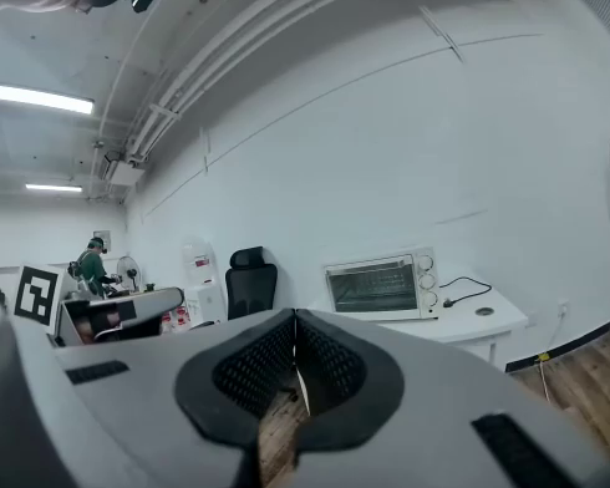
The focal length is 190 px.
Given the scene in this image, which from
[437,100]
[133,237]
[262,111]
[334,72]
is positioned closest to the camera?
[437,100]

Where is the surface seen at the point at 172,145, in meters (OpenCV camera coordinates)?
(-2.106, -1.516, 2.310)

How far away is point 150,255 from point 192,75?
128.39 inches

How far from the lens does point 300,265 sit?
1.380 metres

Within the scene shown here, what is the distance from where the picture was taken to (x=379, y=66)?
2.994 ft

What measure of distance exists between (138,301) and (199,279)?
1.870 metres

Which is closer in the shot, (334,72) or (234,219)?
(334,72)

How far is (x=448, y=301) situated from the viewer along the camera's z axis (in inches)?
25.04

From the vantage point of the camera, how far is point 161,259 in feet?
8.889

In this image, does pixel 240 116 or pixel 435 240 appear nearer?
pixel 435 240

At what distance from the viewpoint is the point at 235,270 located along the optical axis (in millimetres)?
1567

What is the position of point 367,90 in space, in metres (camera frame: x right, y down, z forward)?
(0.441, -1.019, 0.984)

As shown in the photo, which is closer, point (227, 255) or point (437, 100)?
point (437, 100)

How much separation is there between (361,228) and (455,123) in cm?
85.2

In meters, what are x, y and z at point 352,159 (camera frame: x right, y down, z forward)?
(0.314, -0.534, 1.111)

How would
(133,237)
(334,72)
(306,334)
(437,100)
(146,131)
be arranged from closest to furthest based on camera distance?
1. (306,334)
2. (437,100)
3. (334,72)
4. (146,131)
5. (133,237)

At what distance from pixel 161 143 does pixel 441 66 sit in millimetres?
4022

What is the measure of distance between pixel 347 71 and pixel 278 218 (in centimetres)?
125.2

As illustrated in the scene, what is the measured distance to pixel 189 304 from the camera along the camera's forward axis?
1734 mm

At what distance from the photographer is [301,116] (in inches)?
48.96

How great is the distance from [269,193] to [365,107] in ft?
3.138

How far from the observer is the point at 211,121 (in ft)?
5.899

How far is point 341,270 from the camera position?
71.0 cm
